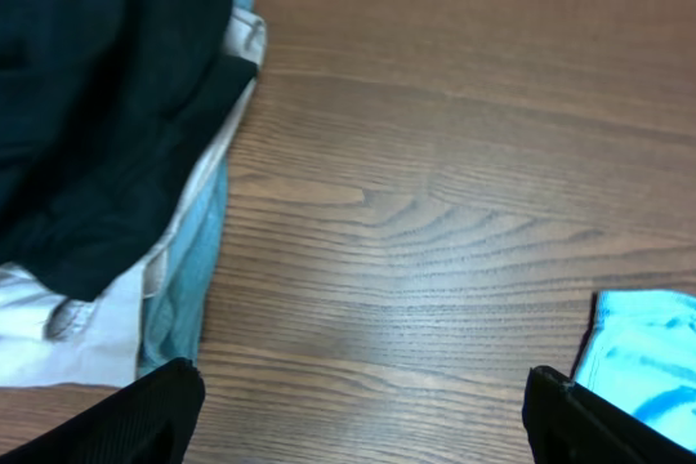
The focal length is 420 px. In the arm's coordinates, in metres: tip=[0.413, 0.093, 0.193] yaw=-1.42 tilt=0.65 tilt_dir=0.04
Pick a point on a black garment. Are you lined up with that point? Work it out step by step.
Black garment: at (59, 205)
Going straight down, the gripper lands at: (336, 336)
Gap right in the image ≈ -0.137 m
Gap up in the image ≈ 0.065 m
Image right, in the arm's axes = (cos(yaw), sin(yaw)) = (cos(-1.42), sin(-1.42)) = (0.150, -0.989)
Image up, in the arm's axes = (-sin(yaw), cos(yaw)) = (0.989, 0.150)
Move = gap right × image right + gap up × image up = -0.137 × (0.150, -0.989) + 0.065 × (0.989, 0.150) = (0.044, 0.145) m
Target = tip + move = (0.413, 0.093) + (0.044, 0.145) = (0.457, 0.238) m
Distance to move = √(0.044² + 0.145²) = 0.152 m
Lined up (within 0.02 m)? 0.152 ≥ 0.02, so no
